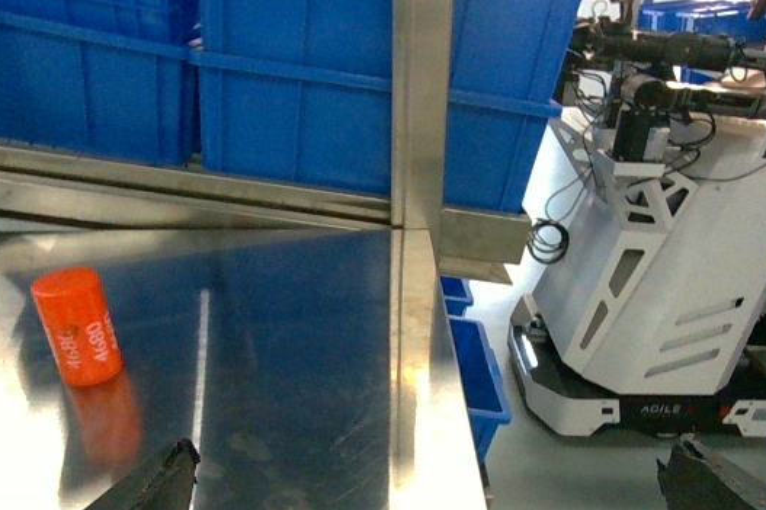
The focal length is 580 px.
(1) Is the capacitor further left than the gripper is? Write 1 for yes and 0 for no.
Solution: 1
